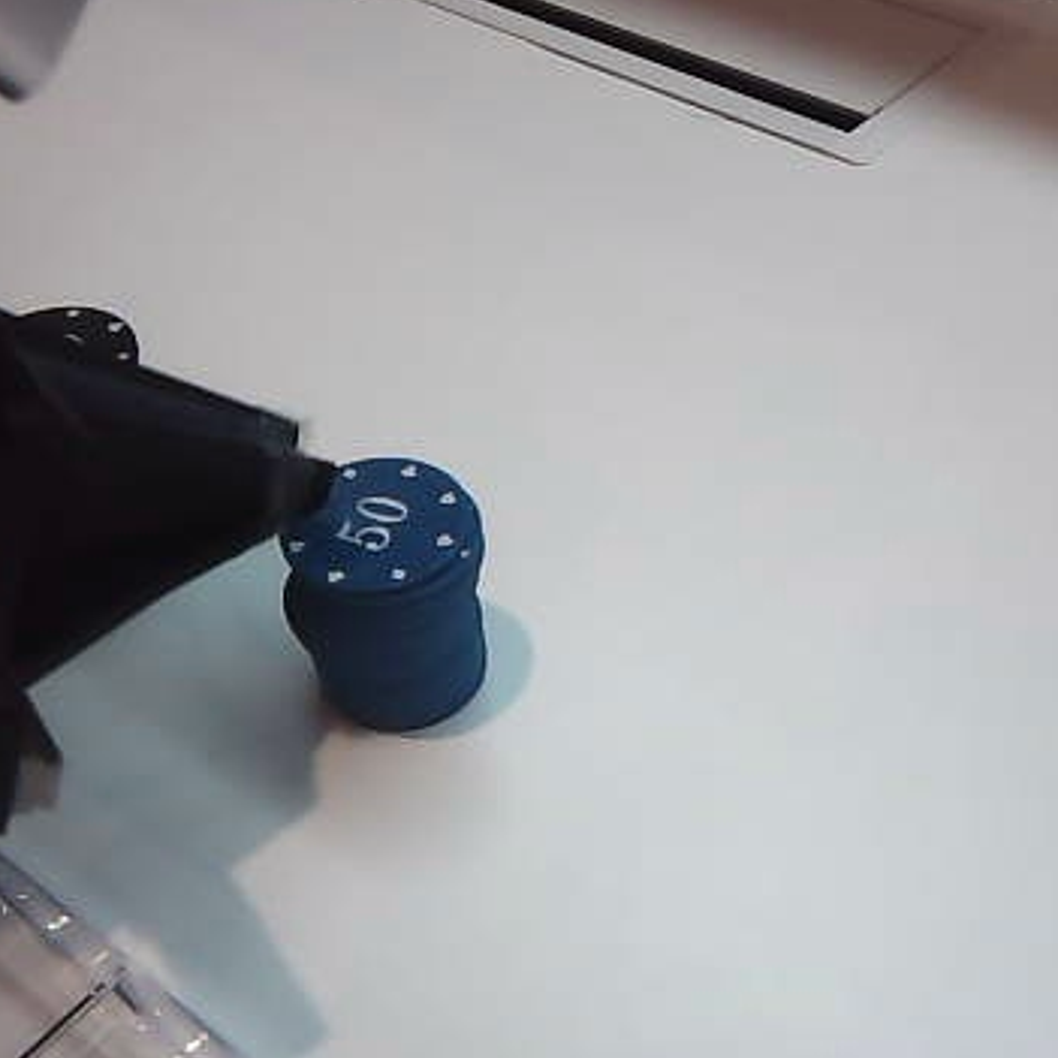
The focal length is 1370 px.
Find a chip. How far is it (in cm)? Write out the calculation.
Position in the image: (378, 519)
Endpoints: (384, 459), (384, 730)
Size in the image = 730 - 459 = 271 px
Actual size ≈ 6.0 cm
Distance = focal length · actual size / size in the image = 1370 · 6.0 / 271 = 30.3 cm
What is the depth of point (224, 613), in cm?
33.4
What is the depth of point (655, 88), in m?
0.495
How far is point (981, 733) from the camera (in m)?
0.302
